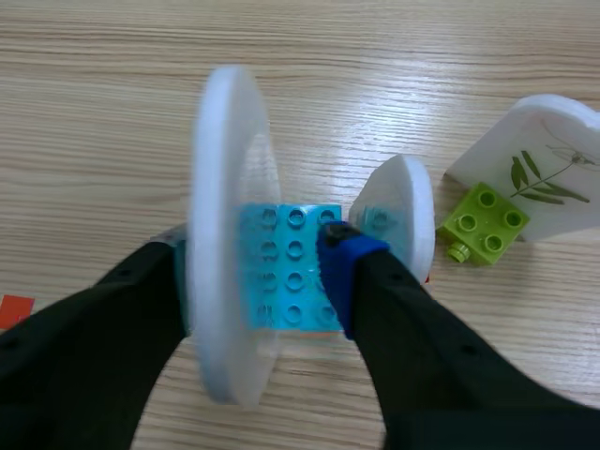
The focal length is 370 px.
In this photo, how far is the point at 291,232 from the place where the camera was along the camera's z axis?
0.132 metres

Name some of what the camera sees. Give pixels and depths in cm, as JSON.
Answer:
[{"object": "green brick", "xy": [483, 220], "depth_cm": 19.3}]

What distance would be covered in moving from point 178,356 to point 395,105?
7.84 inches

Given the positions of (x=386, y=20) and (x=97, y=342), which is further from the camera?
(x=386, y=20)

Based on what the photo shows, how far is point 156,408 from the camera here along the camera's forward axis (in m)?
0.200

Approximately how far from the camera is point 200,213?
0.270 feet

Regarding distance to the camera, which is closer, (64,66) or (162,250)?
(162,250)

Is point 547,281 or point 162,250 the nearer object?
point 162,250

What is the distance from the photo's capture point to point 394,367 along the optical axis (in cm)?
7.2

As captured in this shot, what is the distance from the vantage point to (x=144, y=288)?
7.8 cm

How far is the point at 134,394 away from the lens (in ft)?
0.251

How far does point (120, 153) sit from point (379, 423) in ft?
0.727

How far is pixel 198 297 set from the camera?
0.263 feet

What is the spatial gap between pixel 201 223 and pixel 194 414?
0.528 feet

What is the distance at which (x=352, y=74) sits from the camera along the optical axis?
0.238 meters

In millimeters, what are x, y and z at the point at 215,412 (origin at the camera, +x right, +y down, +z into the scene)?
(-49, 103, 198)

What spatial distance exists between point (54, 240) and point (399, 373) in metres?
0.229

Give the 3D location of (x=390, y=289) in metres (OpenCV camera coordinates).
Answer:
(0.017, 0.013, 0.072)
